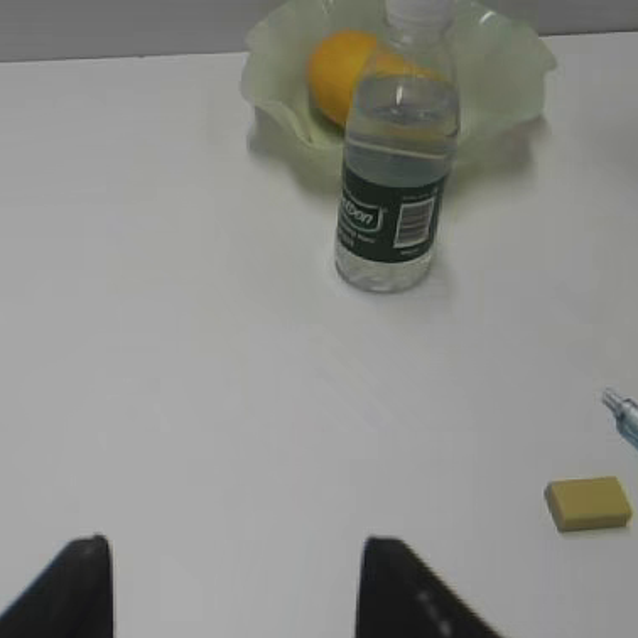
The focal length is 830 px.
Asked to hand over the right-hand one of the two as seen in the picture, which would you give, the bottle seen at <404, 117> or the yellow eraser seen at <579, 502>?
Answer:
The yellow eraser.
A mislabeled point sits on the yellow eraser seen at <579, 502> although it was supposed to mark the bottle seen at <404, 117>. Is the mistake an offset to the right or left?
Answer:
Right.
